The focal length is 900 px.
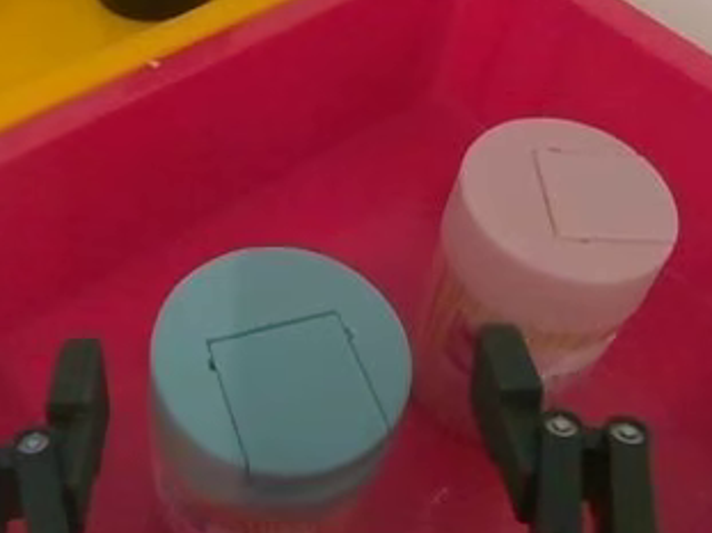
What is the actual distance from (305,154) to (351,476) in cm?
15.7

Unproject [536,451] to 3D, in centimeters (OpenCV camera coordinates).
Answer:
(2.9, 3.0, 15.7)

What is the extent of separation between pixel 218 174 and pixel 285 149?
0.090ft

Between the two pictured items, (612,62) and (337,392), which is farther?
(612,62)

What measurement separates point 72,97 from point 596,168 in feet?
0.423

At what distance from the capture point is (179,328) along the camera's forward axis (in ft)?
0.549

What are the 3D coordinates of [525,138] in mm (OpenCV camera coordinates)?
(39, -30, 215)

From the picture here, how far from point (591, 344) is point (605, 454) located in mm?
63

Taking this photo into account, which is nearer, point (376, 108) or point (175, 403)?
point (175, 403)

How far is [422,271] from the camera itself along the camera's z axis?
28.5cm

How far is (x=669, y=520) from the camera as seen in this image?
25.5 centimetres

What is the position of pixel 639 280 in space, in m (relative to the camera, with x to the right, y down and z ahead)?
(0.059, 0.002, 0.198)

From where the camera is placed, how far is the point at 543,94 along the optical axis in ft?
0.992

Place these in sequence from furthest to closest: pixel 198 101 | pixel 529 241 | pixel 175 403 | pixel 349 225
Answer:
pixel 349 225 → pixel 198 101 → pixel 529 241 → pixel 175 403

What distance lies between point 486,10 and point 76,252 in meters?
0.158

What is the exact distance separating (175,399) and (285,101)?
13.6 centimetres

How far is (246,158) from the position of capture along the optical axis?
27.9cm

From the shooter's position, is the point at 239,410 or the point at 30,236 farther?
the point at 30,236

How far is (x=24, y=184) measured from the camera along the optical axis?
217 mm

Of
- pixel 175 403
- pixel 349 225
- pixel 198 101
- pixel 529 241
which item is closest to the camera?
pixel 175 403

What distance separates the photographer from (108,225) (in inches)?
9.94

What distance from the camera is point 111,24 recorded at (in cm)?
33.4

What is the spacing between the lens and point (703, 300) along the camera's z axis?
0.296 metres
